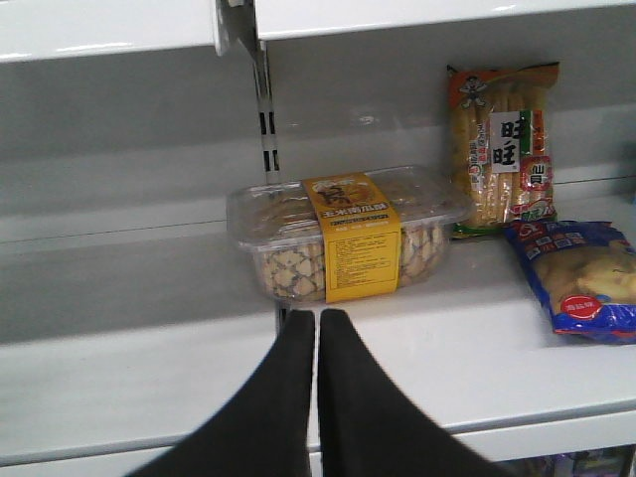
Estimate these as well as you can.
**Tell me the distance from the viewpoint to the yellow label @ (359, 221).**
46.5 centimetres

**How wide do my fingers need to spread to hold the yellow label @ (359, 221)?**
7.2 centimetres

